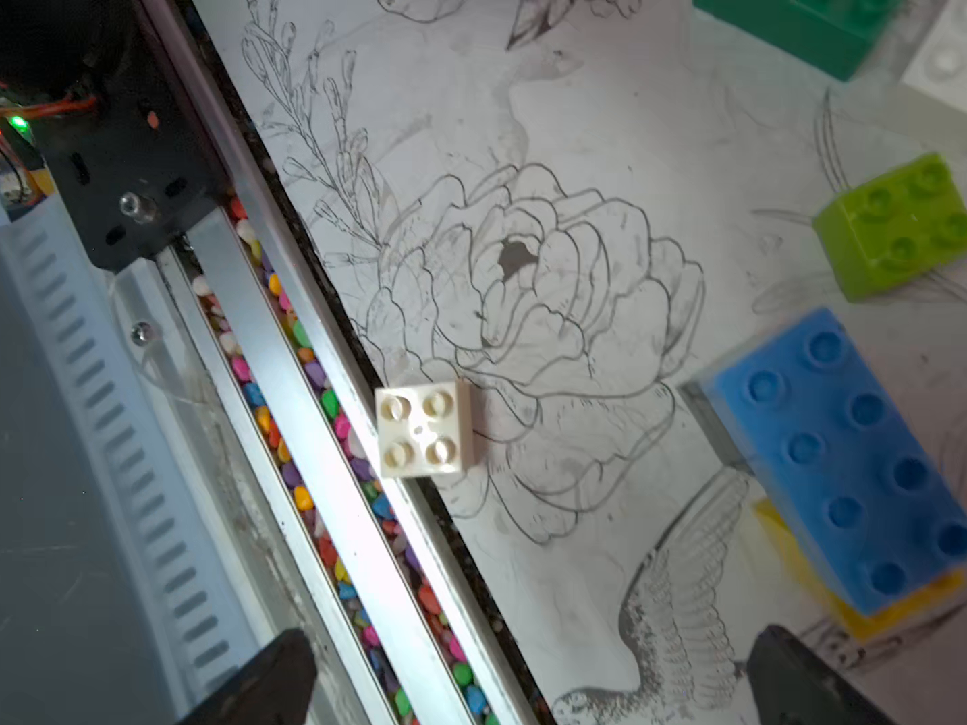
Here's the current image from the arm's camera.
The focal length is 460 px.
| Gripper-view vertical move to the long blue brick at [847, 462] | Up |
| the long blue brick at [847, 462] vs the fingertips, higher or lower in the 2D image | Higher |
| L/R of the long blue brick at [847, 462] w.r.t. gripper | Right |
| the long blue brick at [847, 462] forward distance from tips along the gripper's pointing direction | 1 inch |
